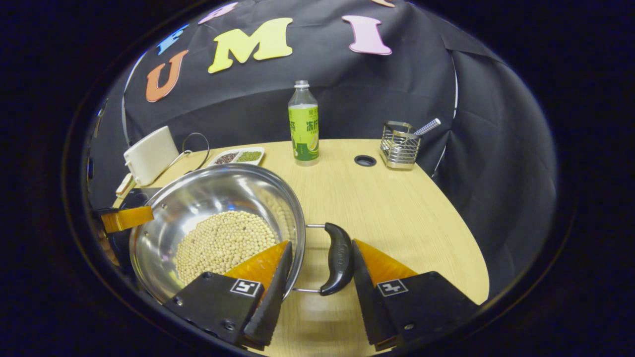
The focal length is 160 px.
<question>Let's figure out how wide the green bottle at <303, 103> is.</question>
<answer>5.8 centimeters</answer>
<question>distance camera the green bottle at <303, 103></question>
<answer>27.8 centimeters</answer>
